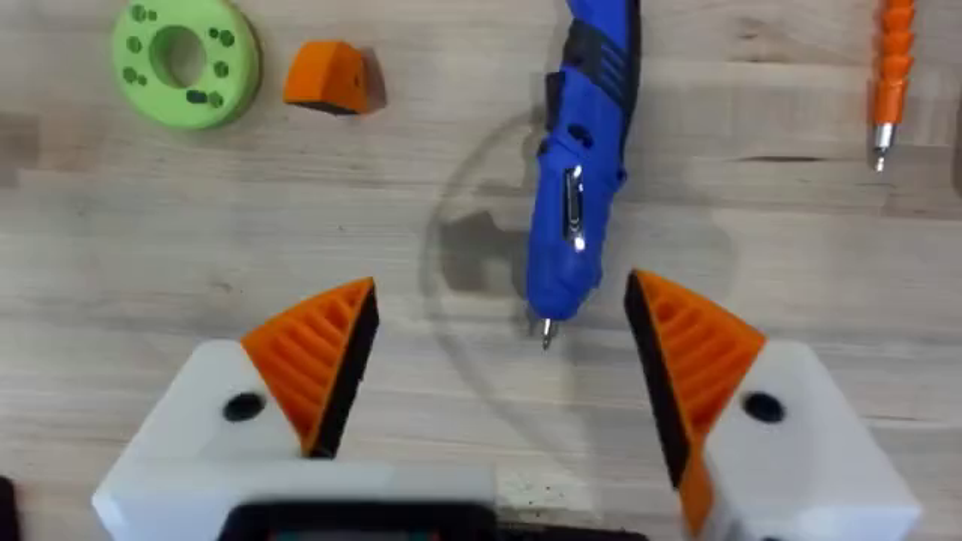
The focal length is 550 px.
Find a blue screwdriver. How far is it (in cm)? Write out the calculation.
Location: (592, 87)
Edge pixels: (539, 169), (626, 178)
Size in the image = √((626 - 539)² + (178 - 169)²) = 87 px
Actual size ≈ 5.4 cm
Depth = focal length × actual size / size in the image = 550 × 5.4 / 87 = 34.1 cm
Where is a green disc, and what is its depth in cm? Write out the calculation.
Location: (205, 104)
Edge pixels: (113, 64), (259, 64)
Size in the image = 259 - 113 = 146 px
Actual size ≈ 9.2 cm
Depth = focal length × actual size / size in the image = 550 × 9.2 / 146 = 34.7 cm
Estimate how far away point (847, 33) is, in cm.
33.7
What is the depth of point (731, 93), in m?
0.35
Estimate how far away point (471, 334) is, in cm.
38.8
